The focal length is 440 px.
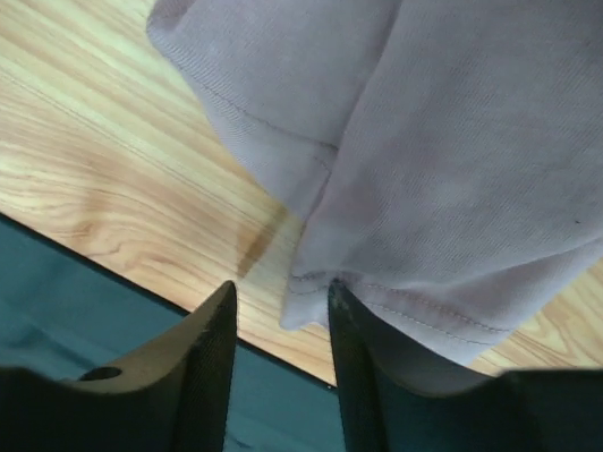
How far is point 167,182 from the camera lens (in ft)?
0.453

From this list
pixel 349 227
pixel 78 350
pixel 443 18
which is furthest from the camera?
pixel 78 350

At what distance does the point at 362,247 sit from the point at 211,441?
0.067m

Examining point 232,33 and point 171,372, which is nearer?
point 171,372

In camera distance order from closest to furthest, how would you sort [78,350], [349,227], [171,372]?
[171,372], [349,227], [78,350]

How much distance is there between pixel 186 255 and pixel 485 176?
0.325 feet

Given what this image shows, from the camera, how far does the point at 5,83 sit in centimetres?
12.5

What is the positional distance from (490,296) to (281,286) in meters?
0.068

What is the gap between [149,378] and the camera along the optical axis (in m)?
0.072

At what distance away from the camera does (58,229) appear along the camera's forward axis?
154 millimetres

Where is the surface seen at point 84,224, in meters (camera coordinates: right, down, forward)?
(-0.077, 0.000, 0.152)

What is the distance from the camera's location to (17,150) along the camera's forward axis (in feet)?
0.452

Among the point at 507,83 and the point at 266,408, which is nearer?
the point at 507,83

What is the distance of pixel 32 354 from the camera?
192 mm

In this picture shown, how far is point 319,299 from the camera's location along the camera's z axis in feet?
0.497

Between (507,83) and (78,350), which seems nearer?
(507,83)

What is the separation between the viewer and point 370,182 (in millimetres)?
122

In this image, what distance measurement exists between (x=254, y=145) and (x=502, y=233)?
0.072 metres

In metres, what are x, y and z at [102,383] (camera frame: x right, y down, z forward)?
(-0.032, 0.025, 0.069)

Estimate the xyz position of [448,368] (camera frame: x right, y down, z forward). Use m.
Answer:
(0.027, 0.026, 0.081)

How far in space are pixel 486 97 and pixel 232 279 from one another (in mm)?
99

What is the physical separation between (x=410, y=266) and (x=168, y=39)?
0.295ft

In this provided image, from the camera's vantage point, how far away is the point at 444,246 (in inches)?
4.89
